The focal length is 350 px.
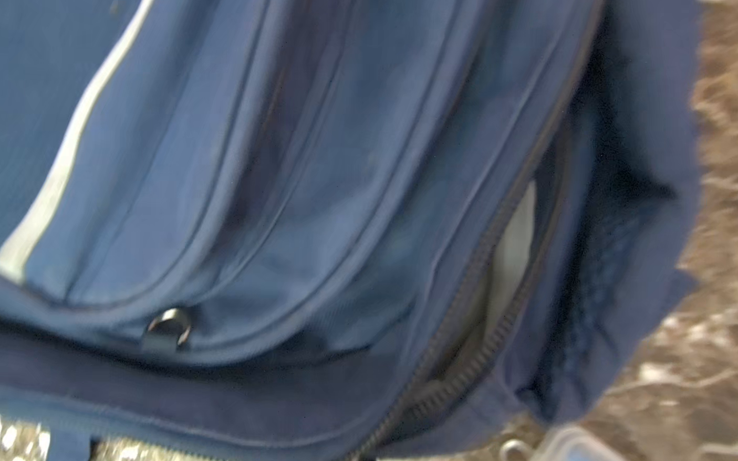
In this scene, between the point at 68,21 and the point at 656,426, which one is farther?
the point at 656,426

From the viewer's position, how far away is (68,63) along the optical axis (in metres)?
0.08

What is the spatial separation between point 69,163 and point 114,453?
0.15 m

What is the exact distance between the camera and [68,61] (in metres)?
0.08

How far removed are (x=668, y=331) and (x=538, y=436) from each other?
0.06 meters

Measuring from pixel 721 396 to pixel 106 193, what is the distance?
0.19 m

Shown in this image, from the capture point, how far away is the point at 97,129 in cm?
8.1

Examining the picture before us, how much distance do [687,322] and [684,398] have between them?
0.02m

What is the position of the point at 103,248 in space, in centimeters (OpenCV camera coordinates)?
(-6.3, 0.4, 7.9)

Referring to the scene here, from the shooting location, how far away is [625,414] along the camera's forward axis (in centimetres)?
12.7

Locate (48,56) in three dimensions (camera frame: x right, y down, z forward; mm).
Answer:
(-82, -41, 85)

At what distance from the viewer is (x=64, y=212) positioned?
0.264 feet

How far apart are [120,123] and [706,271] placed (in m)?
0.19

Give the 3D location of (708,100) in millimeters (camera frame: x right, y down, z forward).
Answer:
(121, -44, 140)

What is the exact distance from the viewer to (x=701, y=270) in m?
0.13

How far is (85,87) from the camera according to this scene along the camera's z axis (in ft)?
0.27

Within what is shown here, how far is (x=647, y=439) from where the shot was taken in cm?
12.5

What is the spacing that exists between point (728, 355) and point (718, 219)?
43 mm

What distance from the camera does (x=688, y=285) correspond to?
0.418 feet

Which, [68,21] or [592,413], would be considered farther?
[592,413]
